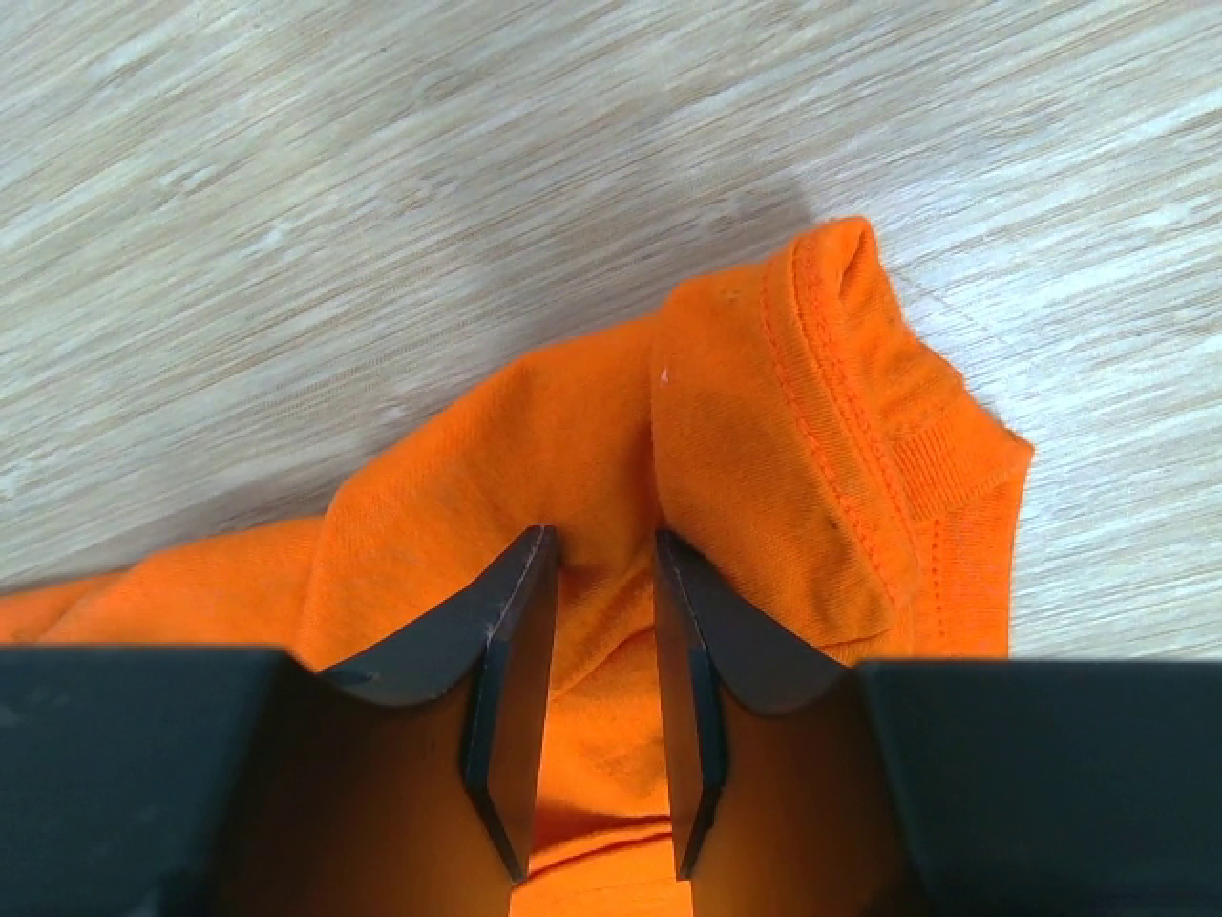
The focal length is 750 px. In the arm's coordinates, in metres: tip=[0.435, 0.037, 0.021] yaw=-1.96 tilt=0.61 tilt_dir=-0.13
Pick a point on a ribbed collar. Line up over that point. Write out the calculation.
Ribbed collar: at (839, 440)
Spot straight below the gripper: (599, 548)
Offset right in the picture ≈ 0.040 m
Offset up in the picture ≈ 0.032 m
Picture right, in the arm's axes = (cos(yaw), sin(yaw)) = (cos(-1.96), sin(-1.96)) = (-0.379, -0.925)
Picture up, in the arm's axes = (-sin(yaw), cos(yaw)) = (0.925, -0.379)
Move = offset right * picture right + offset up * picture up = 0.040 * (-0.379, -0.925) + 0.032 * (0.925, -0.379) = (0.014, -0.049) m
Goal = tip + move = (0.435, 0.037) + (0.014, -0.049) = (0.449, -0.012) m
Length of the move = sqrt(0.014^2 + (-0.049)^2) = 0.051 m
Lined up to begin with (within 0.02 m)? 0.051 >= 0.02, so no
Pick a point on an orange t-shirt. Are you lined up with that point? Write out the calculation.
Orange t-shirt: at (497, 440)
Spot straight below the gripper: (599, 548)
Offset right in the picture ≈ -0.018 m
Offset up in the picture ≈ 0.023 m
Picture right, in the arm's axes = (cos(yaw), sin(yaw)) = (cos(-1.96), sin(-1.96)) = (-0.379, -0.925)
Picture up, in the arm's axes = (-sin(yaw), cos(yaw)) = (0.925, -0.379)
Move = offset right * picture right + offset up * picture up = -0.018 * (-0.379, -0.925) + 0.023 * (0.925, -0.379) = (0.028, 0.008) m
Goal = tip + move = (0.435, 0.037) + (0.028, 0.008) = (0.463, 0.045) m
Length of the move = sqrt(0.028^2 + 0.008^2) = 0.029 m
Lined up (within 0.02 m)? 0.029 >= 0.02, so no
